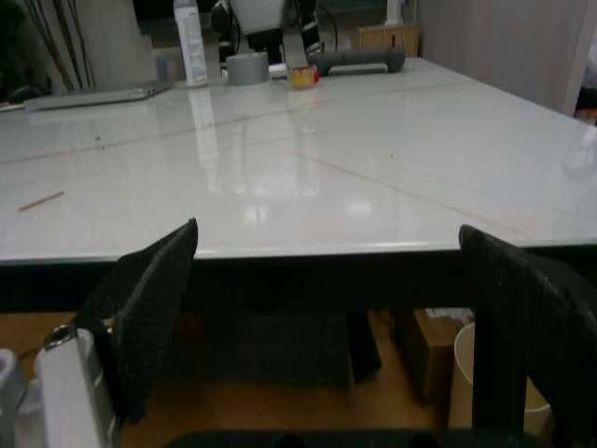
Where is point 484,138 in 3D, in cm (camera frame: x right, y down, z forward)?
(18.7, -6.2, 29.8)

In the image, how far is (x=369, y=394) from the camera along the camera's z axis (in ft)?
3.306

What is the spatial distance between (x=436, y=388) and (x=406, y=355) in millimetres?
159

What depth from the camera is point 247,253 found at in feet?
0.621

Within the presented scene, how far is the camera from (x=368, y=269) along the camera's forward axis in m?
0.187

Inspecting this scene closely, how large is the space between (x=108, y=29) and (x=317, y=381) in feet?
8.577

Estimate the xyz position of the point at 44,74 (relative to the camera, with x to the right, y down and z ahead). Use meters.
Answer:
(-2.130, -0.935, 2.541)

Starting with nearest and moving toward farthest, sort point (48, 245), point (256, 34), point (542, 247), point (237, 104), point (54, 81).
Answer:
point (542, 247), point (48, 245), point (237, 104), point (256, 34), point (54, 81)

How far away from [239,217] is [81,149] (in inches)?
12.86

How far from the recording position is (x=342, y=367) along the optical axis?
1007mm

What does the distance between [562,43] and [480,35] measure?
295 mm

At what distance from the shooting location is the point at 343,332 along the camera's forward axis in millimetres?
1074

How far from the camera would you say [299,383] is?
105.5 centimetres

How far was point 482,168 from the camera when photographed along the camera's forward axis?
24.6cm

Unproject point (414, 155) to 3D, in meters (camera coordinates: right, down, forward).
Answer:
(0.111, -0.047, 0.282)

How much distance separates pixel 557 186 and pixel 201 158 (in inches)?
12.48

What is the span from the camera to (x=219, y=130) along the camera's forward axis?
421 millimetres

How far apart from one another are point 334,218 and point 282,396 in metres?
0.940

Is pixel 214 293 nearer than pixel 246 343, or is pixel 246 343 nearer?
pixel 214 293

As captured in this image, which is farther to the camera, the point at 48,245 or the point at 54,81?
the point at 54,81

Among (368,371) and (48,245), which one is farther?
(368,371)

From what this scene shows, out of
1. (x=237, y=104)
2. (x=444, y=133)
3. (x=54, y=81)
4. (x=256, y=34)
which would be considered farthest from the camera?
(x=54, y=81)

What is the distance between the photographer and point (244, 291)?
0.200 metres
